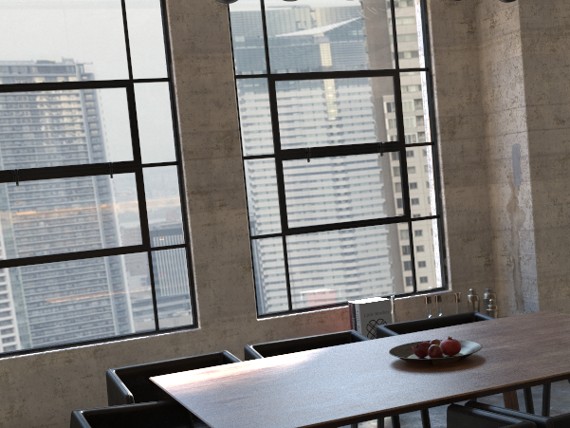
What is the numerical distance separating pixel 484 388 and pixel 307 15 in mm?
4189

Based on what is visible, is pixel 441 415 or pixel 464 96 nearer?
pixel 441 415

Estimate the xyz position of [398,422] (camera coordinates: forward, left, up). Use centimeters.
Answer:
(454, -62, -114)

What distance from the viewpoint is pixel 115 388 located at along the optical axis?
428 centimetres

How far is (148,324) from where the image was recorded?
20.6ft

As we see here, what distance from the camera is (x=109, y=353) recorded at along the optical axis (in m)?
6.10

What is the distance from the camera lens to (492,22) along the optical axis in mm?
7095

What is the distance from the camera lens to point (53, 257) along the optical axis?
6.03m

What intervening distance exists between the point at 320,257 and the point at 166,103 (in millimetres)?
1726

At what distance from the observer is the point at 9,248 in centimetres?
592

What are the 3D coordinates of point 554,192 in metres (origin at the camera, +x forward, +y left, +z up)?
(6.89, -2.20, 0.18)

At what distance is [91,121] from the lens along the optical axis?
20.2 feet

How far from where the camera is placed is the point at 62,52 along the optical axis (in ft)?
19.9

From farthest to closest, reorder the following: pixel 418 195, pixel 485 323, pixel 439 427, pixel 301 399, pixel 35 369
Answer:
1. pixel 418 195
2. pixel 35 369
3. pixel 439 427
4. pixel 485 323
5. pixel 301 399

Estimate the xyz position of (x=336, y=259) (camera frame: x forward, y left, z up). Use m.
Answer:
(6.87, -0.42, -0.37)

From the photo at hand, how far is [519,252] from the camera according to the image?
23.0 feet

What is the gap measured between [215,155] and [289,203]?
736 mm

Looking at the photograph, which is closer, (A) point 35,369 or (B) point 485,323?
(B) point 485,323

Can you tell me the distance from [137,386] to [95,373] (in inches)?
64.8

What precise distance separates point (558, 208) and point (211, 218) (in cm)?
285

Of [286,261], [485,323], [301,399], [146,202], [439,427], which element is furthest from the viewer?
[286,261]

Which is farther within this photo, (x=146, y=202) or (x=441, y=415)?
(x=146, y=202)

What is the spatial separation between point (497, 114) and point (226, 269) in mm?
2661
